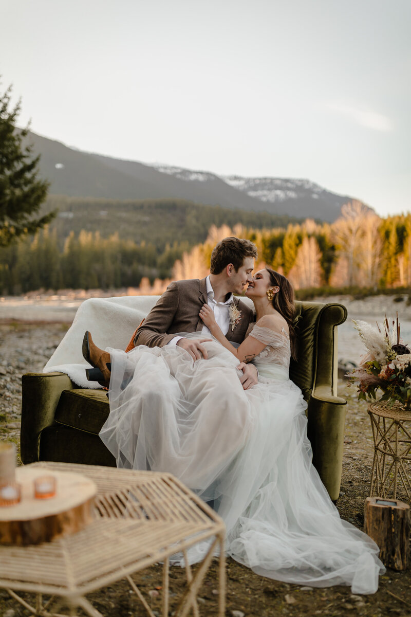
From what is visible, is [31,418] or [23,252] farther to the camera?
[23,252]

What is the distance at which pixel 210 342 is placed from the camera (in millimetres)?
2955

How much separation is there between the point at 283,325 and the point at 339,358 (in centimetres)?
834

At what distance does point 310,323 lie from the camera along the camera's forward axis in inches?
127

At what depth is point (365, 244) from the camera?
832 inches

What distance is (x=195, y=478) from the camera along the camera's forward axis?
2.24 metres

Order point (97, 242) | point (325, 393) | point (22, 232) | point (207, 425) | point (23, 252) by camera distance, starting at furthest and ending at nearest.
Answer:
point (97, 242), point (23, 252), point (22, 232), point (325, 393), point (207, 425)

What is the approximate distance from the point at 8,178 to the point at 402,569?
39.8 feet

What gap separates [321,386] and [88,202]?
31.2 meters

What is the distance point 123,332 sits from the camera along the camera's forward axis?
145 inches

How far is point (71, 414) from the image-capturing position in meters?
2.90

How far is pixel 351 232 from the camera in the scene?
21.7m

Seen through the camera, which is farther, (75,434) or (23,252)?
(23,252)

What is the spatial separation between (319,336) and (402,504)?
1244 millimetres

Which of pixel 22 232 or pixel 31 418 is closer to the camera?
pixel 31 418

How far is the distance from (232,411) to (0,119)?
11.8m

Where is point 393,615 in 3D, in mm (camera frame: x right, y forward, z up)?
(749, 1771, -1225)

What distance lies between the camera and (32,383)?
294 cm

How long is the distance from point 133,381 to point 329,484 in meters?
1.27

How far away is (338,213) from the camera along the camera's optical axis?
34.9 meters

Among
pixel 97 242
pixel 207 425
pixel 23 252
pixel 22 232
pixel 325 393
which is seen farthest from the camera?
pixel 97 242

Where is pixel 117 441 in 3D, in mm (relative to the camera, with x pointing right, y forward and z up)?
(-489, 2463, -740)

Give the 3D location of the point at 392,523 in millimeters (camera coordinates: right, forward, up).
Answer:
(915, 2170, -1048)
